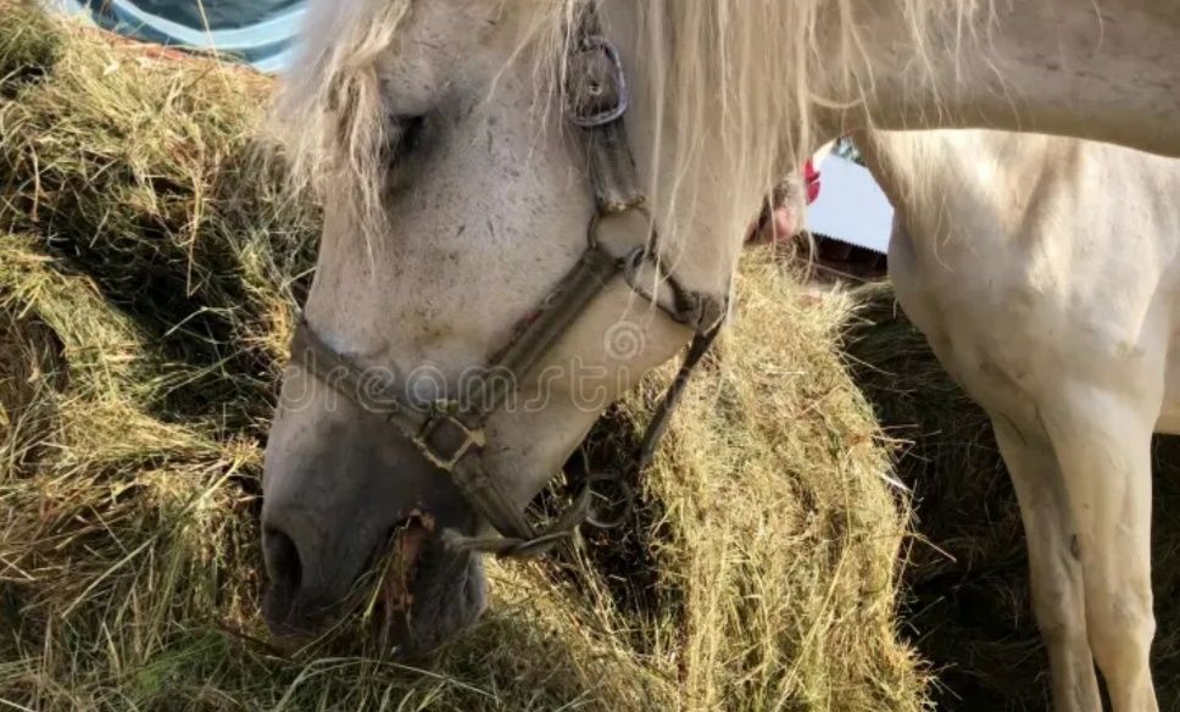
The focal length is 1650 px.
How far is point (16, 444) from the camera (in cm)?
143.5
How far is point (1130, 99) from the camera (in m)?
1.21
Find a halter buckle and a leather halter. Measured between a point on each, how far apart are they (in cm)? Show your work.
Halter buckle: pixel (595, 83), depth ≈ 116.3 cm
Leather halter: pixel (545, 327), depth ≈ 119.4 cm
Offset in the image plane ≈ 17.5 cm
Depth offset = 119.4 − 116.3 = 3.1 cm
Total distance = √(offset in the image plane² + depth offset²) = √(17.5² + 3.1²) = 17.8 cm
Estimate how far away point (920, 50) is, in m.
1.19
